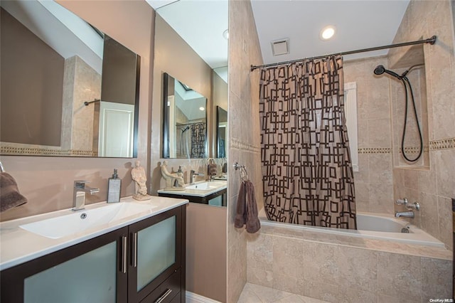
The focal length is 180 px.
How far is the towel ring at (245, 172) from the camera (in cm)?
157.9
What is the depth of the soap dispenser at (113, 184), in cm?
112.7
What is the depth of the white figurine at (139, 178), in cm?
127.2
